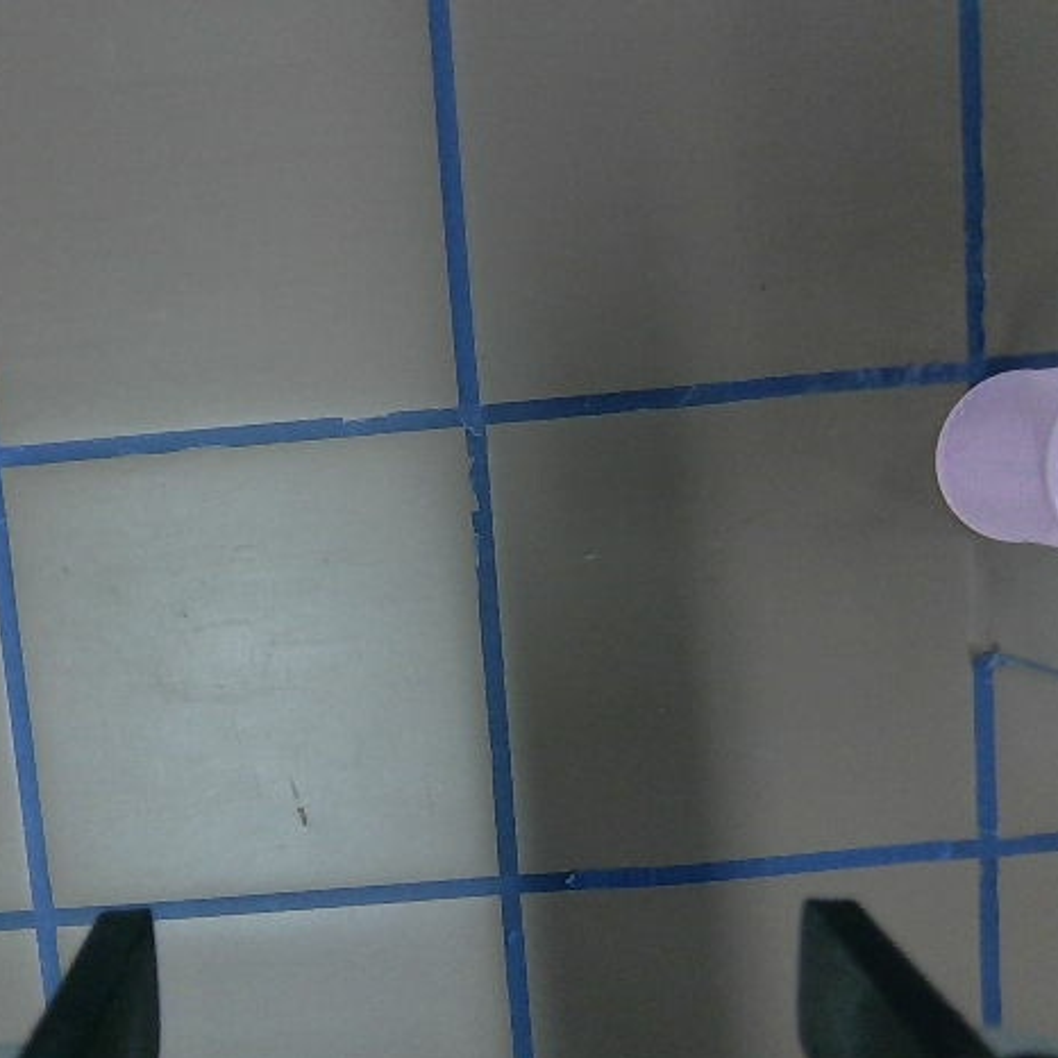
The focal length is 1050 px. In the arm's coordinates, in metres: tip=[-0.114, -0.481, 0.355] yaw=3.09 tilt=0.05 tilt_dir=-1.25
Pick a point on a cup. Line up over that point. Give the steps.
Cup: pixel (1022, 459)
Going straight down, the gripper lands at: (434, 615)
Error right in the image ≈ 0.241 m
Error up in the image ≈ 0.070 m
Image right, in the arm's axes = (cos(yaw), sin(yaw)) = (cos(3.09), sin(3.09)) = (-0.999, 0.052)
Image up, in the arm's axes = (-sin(yaw), cos(yaw)) = (-0.052, -0.999)
Move = error right × image right + error up × image up = 0.241 × (-0.999, 0.052) + 0.070 × (-0.052, -0.999) = (-0.244, -0.057) m
Goal = tip + move = (-0.114, -0.481) + (-0.244, -0.057) = (-0.358, -0.538) m
Length of the move = √((-0.244)² + (-0.057)²) = 0.251 m
Lined up already (within 0.02 m)? 0.251 ≥ 0.02, so no
